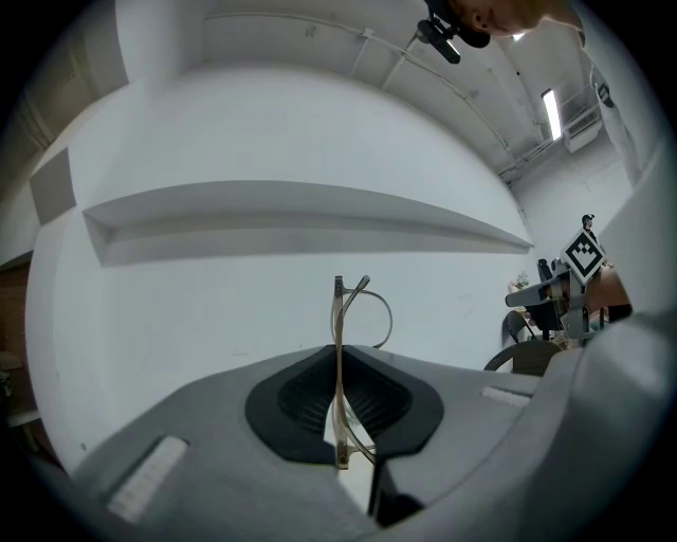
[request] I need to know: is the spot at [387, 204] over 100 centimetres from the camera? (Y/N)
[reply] N
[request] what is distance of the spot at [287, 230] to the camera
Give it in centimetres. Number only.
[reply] 54.6
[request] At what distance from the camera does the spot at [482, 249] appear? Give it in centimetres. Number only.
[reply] 107.4
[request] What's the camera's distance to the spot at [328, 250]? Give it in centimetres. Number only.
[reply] 57.8
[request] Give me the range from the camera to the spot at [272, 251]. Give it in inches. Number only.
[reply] 20.0
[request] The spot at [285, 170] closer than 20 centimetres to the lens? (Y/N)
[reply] N
